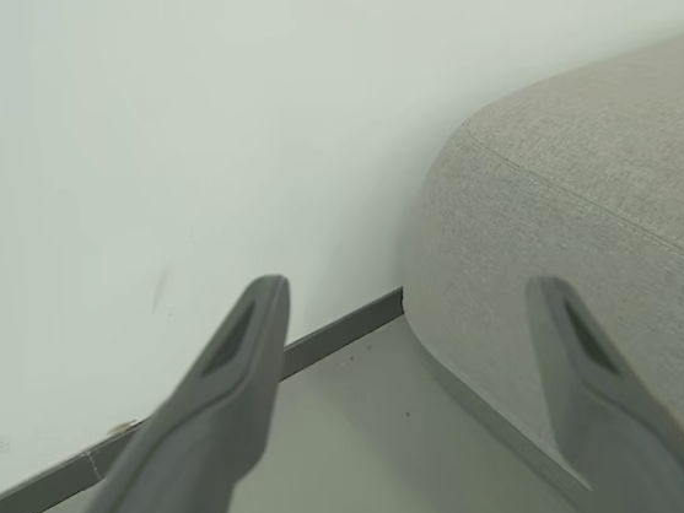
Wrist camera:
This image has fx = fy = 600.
Estimate the distance from the camera to the spot at pixel (554, 263). No need to be exact. Reply in plain English. I'd say 40 centimetres.
Give the depth of the spot at pixel (496, 432) relative to the camera. No need to be exact. Reply in plain English. 58 centimetres or so.
what depth is the spot at pixel (521, 466) at
No need to be exact. Reply in plain English. 59 centimetres or so.
